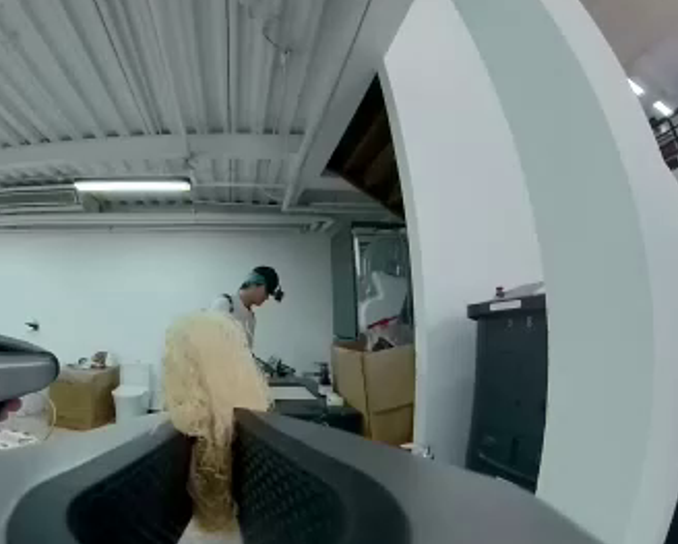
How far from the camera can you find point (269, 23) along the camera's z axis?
1523 millimetres

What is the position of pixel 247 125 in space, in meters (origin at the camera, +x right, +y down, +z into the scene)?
(-0.735, -1.294, 2.498)

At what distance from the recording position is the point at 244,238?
12.975ft

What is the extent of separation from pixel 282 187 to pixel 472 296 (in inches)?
98.82

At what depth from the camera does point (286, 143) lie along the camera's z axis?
2.69 meters

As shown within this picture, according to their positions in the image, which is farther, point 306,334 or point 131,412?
point 306,334

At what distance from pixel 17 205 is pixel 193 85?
295.1 centimetres

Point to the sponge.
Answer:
(209, 385)

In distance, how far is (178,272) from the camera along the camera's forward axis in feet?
11.80

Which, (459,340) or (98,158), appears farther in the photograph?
(98,158)

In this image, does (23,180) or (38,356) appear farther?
(23,180)

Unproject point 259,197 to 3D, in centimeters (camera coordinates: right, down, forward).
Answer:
(-96.2, -94.6, 379.8)

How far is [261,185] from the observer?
3.38m

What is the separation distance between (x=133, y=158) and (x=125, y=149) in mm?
126

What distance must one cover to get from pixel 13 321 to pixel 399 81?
512.0 cm

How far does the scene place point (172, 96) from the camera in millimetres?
1812

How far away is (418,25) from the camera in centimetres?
185.8

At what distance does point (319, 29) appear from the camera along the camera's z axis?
5.437ft
